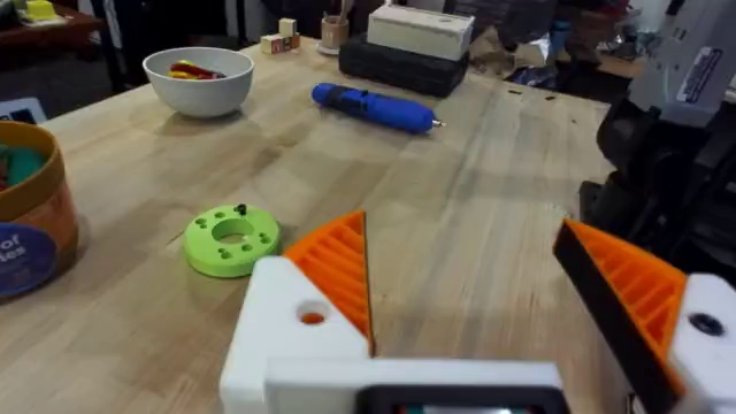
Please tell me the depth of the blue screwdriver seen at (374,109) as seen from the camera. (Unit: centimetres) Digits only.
64.8

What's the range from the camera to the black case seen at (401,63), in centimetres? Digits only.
78.1

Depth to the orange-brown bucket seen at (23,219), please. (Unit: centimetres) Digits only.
30.6

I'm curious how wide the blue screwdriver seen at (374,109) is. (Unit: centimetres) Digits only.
4.6

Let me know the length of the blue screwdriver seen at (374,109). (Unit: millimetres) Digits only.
217

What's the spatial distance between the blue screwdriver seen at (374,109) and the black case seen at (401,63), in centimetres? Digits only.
18.6

